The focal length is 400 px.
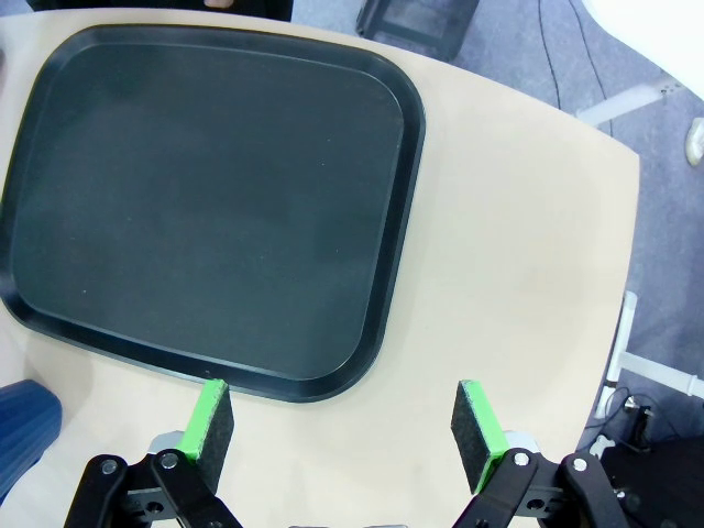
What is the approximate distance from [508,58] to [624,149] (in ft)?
3.512

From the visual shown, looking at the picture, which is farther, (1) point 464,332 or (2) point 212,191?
(1) point 464,332

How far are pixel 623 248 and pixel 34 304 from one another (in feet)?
1.774

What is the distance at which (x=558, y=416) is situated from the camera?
0.322 m

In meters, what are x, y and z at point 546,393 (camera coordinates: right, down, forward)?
(0.174, 0.109, 0.318)

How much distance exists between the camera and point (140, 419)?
285 millimetres

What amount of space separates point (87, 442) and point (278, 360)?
8.10 inches

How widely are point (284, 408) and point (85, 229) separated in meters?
0.217

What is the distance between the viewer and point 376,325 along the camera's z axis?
0.939ft

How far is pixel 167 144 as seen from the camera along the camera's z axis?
27.3cm

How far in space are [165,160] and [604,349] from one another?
1.373 feet

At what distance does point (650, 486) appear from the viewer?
98.3cm

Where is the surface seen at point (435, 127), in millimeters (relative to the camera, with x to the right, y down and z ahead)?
(65, -115, 296)

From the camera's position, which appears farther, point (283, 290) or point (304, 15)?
point (304, 15)

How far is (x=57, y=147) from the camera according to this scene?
0.860 ft

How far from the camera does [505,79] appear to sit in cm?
115.6

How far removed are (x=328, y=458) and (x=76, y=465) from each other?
9.64 inches

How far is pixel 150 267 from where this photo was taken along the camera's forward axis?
276 millimetres

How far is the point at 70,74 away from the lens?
0.258 m

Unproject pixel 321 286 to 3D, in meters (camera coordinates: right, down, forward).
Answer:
(-0.023, 0.010, 0.290)
